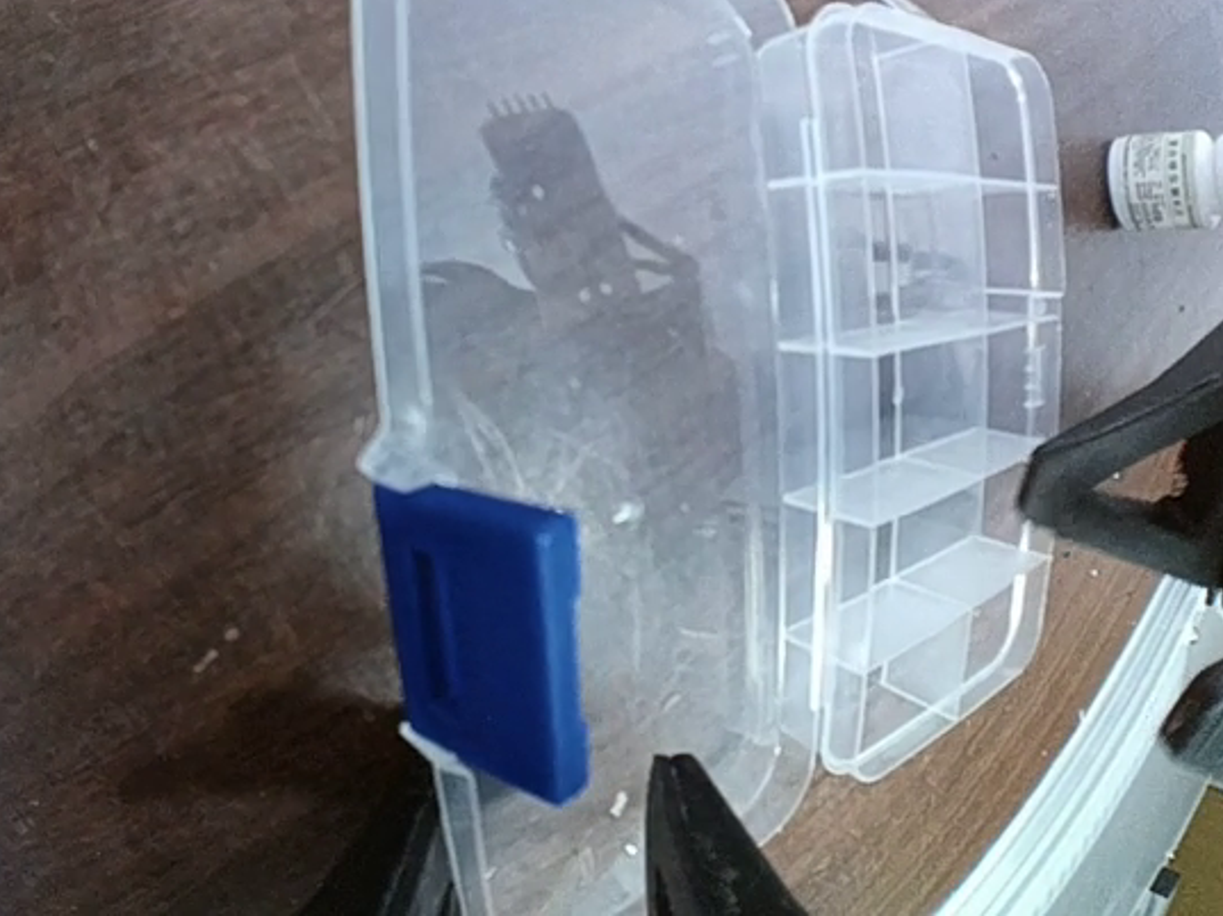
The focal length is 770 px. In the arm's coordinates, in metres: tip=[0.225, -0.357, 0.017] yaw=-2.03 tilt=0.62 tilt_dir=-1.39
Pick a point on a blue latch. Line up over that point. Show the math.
Blue latch: pixel (483, 573)
Going straight down, the gripper lands at: (522, 760)
Error right in the picture ≈ -0.021 m
Error up in the picture ≈ 0.040 m
Picture right, in the arm's axes = (cos(yaw), sin(yaw)) = (cos(-2.03), sin(-2.03)) = (-0.443, -0.896)
Picture up, in the arm's axes = (-sin(yaw), cos(yaw)) = (0.896, -0.443)
Move = error right × picture right + error up × picture up = -0.021 × (-0.443, -0.896) + 0.040 × (0.896, -0.443) = (0.045, 0.001) m
Target = tip + move = (0.225, -0.357) + (0.045, 0.001) = (0.270, -0.356) m
Distance to move = √(0.045² + 0.001²) = 0.045 m
Already lined up (within 0.02 m)? 0.045 ≥ 0.02, so no
